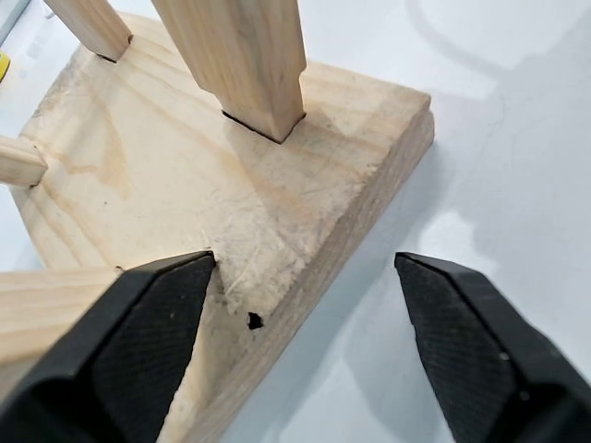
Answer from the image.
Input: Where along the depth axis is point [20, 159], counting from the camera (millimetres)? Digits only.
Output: 159
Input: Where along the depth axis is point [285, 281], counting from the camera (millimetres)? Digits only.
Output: 92
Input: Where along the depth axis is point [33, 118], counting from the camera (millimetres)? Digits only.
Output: 198
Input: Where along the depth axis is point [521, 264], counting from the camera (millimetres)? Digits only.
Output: 95
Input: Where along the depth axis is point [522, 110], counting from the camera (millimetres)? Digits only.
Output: 109
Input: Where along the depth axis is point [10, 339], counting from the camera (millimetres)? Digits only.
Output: 77
